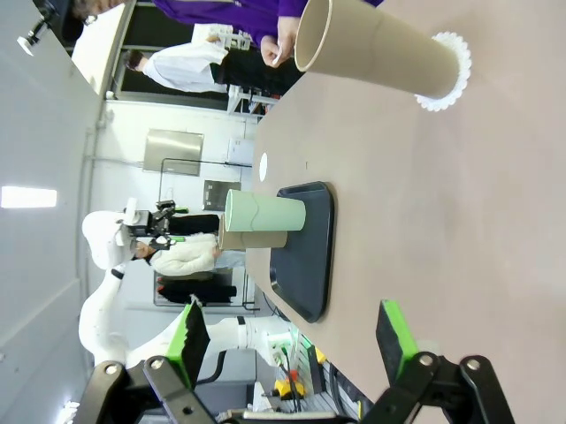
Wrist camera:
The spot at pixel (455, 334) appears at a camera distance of 0.9 feet.
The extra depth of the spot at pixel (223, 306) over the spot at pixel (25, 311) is 7.5 feet.
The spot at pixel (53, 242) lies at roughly 9.0 feet from the camera.
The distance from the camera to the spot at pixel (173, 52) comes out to 6.9 feet.
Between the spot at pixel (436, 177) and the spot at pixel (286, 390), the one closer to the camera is the spot at pixel (436, 177).
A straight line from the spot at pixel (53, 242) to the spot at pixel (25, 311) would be 2.9 feet long.
